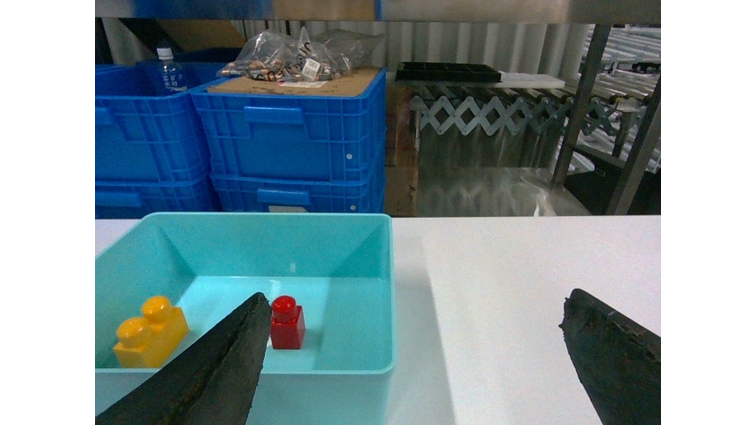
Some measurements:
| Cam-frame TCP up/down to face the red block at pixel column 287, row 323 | down |
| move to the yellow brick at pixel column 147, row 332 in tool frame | left: 24 cm / down: 19 cm / forward: 16 cm |
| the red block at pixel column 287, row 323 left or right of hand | left |
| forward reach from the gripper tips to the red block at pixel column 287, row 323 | 19 cm |
